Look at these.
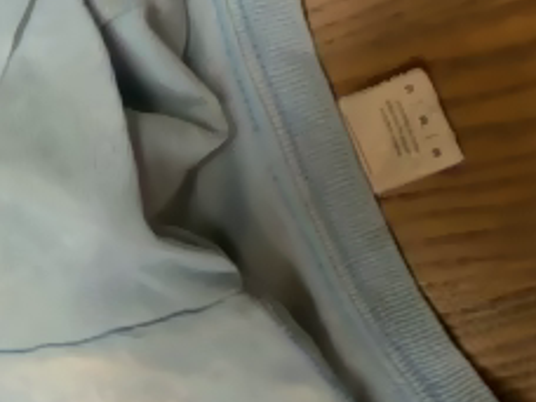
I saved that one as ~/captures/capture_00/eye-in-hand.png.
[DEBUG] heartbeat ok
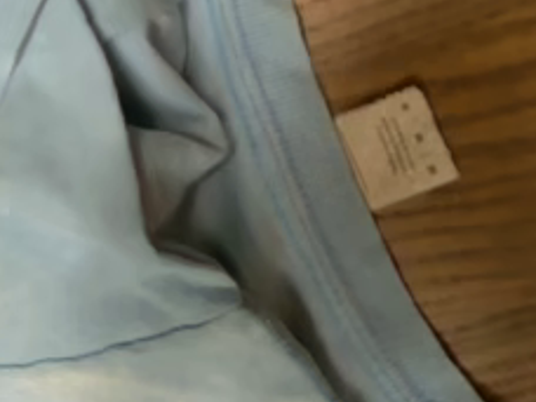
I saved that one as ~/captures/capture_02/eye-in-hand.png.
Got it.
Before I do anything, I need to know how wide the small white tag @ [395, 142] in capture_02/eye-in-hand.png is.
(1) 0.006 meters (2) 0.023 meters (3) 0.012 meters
2
